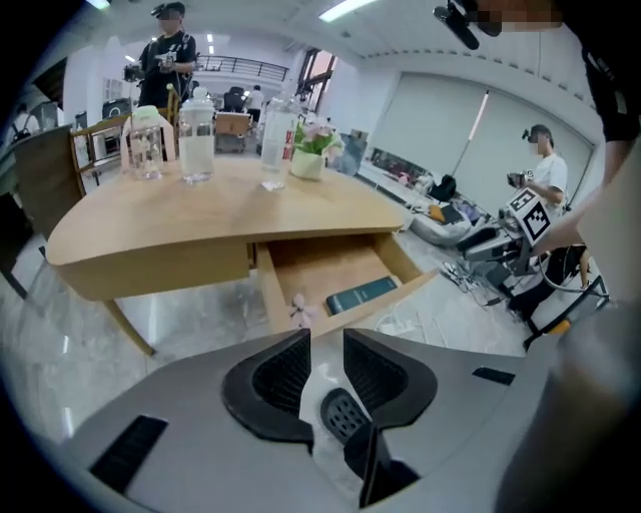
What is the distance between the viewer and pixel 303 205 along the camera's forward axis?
291 millimetres

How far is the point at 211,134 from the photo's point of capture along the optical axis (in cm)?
23.3

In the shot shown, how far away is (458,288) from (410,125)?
2849 millimetres

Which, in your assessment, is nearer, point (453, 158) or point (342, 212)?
point (342, 212)

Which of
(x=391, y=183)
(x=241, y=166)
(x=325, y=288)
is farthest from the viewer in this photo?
(x=391, y=183)

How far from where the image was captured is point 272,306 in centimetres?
17.8

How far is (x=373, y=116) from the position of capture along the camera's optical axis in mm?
2417

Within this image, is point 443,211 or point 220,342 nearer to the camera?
point 220,342

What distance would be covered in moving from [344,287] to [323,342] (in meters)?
0.346

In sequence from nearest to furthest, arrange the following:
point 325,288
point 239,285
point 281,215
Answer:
point 281,215, point 325,288, point 239,285

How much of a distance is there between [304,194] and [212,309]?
53.8cm

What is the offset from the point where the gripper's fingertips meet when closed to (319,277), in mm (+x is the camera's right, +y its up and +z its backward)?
(-16, 6, -199)

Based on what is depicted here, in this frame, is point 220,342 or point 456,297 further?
point 456,297

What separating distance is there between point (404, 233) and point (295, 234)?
1.586m

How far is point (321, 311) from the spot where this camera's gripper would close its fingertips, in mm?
154

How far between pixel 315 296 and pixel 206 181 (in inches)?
13.78

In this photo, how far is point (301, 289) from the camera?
276mm

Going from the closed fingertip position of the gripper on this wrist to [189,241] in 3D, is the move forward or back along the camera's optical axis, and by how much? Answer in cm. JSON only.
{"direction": "forward", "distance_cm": 4.2}

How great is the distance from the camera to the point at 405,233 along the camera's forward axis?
1524 mm

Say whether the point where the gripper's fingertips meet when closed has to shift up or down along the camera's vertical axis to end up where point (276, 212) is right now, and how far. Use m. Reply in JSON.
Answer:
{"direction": "up", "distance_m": 0.123}

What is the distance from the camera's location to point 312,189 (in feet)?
1.236

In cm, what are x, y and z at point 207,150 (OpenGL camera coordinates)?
(-25.3, 22.5, -24.5)

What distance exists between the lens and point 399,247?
37.3cm

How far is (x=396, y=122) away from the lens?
2.222 meters

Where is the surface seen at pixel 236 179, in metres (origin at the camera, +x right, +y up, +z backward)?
(-0.210, 0.179, -0.316)

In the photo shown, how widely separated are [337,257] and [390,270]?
15.4 centimetres

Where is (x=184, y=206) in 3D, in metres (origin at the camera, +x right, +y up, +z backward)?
(-0.231, 0.078, -0.194)
